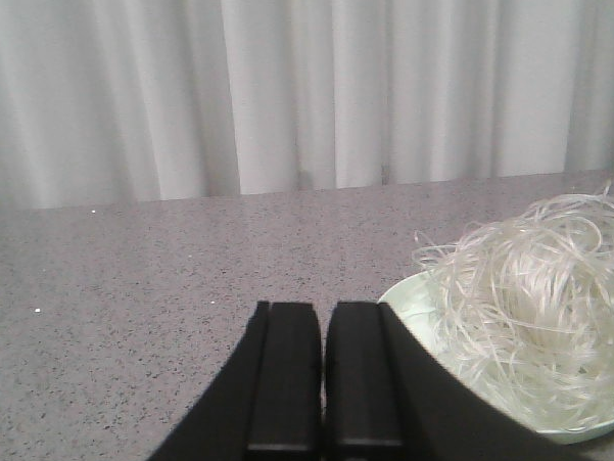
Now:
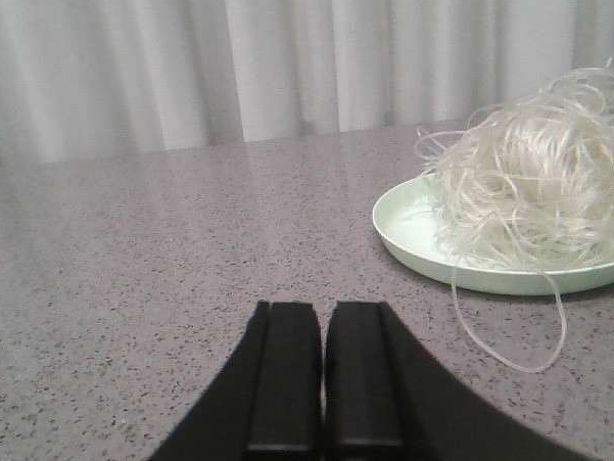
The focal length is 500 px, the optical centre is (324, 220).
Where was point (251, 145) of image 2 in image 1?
[249, 199]
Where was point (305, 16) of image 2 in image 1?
[306, 76]
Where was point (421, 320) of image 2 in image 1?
out of view
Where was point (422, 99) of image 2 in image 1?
[419, 158]
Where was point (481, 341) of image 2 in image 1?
out of view
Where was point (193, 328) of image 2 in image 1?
hidden
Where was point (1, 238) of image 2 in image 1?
out of view
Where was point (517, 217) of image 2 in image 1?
[514, 361]
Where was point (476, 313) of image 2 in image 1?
out of view
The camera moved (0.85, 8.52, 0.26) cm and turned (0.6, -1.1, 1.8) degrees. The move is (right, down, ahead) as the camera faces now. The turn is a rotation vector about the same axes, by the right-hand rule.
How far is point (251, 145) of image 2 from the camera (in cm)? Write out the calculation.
Match in image 1: (249, 199)
Lens distortion: small
Without the rotation = (249, 199) rotated by (-0.6, 1.1, -1.8) degrees = (258, 207)
Parallax in y = 207 - 145 = 62 px
Pixels from centre = 207 - 220 = -13 px
Depth = (focal length * move down - pixels from centre * move ahead) / parallax = (500 * 8.52 - (-13) * 0.26) / 62 = (4260 - (-3.38)) / 62 = 4263.38 / 62 = 68.8 cm
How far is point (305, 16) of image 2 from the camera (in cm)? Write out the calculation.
Match in image 1: (306, 76)
Lens distortion: small
Without the rotation = (306, 76) rotated by (-0.6, 1.1, -1.8) degrees = (311, 82)
Parallax in y = 82 - 16 = 66 px
Pixels from centre = 82 - 220 = -138 px
Depth = (focal length * move down - pixels from centre * move ahead) / parallax = (500 * 8.52 - (-138) * 0.26) / 66 = (4260 - (-35.88)) / 66 = 4295.88 / 66 = 65.1 cm
